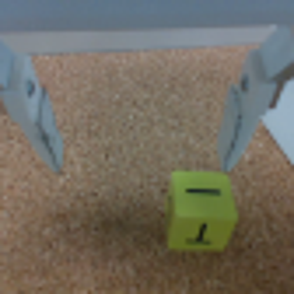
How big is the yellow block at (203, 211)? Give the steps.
Real span ≈ 4.5 cm
Edges: (203, 173), (203, 250)
Span in pixels = 250 - 173 = 77 px
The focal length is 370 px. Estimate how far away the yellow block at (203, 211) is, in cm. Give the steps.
Distance from the camera = focal length * real span / span in pixels = 370 * 4.5 / 77 = 21.6 cm
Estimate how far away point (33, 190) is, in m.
0.25
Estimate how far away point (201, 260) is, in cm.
22.0
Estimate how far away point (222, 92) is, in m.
0.35
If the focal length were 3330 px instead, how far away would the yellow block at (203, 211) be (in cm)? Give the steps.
Distance from the camera = focal length * real span / span in pixels = 3330 * 4.5 / 77 = 194.6 cm
